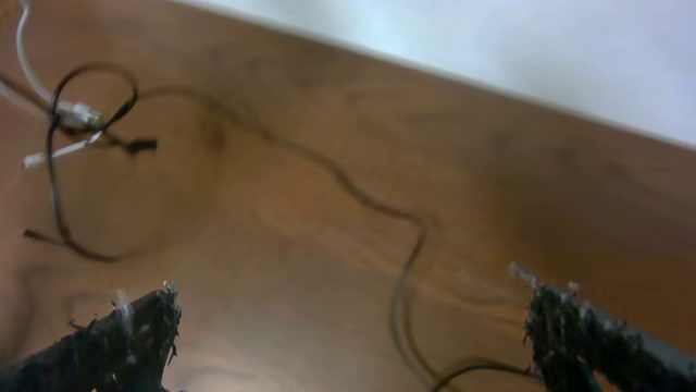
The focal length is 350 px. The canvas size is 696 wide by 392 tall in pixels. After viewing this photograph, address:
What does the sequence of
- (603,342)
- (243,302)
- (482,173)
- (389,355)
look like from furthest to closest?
(482,173), (243,302), (389,355), (603,342)

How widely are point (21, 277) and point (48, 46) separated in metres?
0.484

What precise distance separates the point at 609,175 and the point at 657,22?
0.654 feet

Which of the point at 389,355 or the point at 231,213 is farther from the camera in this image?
the point at 231,213

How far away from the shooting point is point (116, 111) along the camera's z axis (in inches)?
24.66

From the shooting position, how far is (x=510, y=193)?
50.0 centimetres

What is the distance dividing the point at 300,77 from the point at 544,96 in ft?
1.297

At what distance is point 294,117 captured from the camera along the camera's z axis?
587 mm

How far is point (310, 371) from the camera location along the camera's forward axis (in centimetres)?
43.2

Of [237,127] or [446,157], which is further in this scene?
[237,127]

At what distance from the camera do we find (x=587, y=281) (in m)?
0.444

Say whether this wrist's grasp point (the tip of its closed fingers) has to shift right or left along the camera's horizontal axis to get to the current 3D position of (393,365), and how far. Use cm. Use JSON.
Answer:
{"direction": "right", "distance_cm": 5.9}

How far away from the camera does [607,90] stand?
0.484 metres

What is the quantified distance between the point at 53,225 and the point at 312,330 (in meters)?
0.442

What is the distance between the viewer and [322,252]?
491mm

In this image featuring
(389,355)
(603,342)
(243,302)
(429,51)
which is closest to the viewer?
(603,342)

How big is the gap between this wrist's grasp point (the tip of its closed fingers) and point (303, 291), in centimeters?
39.3

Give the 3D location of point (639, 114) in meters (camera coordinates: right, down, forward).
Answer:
(0.417, -0.112, 0.493)

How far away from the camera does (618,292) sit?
1.430ft

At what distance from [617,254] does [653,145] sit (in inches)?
7.29

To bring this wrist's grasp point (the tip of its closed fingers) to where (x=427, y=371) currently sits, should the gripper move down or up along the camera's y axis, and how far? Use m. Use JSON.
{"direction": "down", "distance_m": 0.178}

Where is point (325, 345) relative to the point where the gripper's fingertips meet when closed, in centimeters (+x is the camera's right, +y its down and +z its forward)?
(-2.4, 15.5, 34.7)

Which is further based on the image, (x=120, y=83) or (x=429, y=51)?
(x=120, y=83)

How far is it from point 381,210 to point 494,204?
159 millimetres

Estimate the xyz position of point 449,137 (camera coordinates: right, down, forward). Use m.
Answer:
(0.162, -0.087, 0.544)

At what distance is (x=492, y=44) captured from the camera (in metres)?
0.501

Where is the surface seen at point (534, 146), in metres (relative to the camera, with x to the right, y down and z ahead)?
(0.284, -0.071, 0.526)
